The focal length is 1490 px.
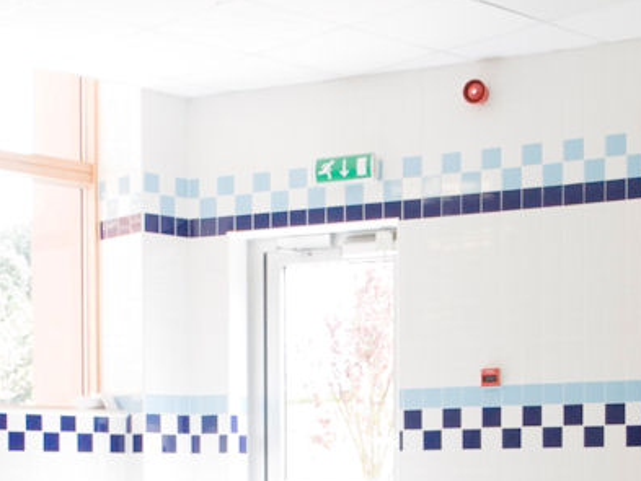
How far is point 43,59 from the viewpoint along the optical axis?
6.99 meters

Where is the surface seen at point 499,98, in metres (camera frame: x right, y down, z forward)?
(0.85, -0.67, 7.11)

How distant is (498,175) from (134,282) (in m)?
1.94

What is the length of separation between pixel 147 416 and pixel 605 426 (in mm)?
2311

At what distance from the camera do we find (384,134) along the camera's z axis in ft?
24.2

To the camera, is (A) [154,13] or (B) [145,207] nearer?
(A) [154,13]

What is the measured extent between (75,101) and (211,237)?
1.01 m

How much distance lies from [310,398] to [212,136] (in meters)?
1.47

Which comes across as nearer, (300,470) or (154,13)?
(154,13)

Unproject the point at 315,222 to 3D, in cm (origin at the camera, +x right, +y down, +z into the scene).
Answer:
(-3, -9, 753)

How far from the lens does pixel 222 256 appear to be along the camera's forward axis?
7.77 metres

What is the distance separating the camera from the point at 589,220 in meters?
6.80

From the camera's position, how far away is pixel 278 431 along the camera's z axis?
7.79m

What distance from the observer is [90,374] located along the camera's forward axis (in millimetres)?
7749

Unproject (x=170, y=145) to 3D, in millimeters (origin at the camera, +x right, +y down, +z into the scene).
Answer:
(-788, -492, 7813)

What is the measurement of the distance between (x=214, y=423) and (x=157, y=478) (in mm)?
435

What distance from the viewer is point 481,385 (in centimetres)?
705

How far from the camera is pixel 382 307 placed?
25.0 feet

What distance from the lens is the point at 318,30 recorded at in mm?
6585

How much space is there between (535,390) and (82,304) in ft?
8.03
